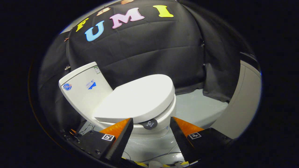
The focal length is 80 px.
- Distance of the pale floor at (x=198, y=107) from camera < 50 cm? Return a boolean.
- False
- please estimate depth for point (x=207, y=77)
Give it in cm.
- 74.9 cm
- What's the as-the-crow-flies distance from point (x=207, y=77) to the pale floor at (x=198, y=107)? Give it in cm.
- 43.5 cm
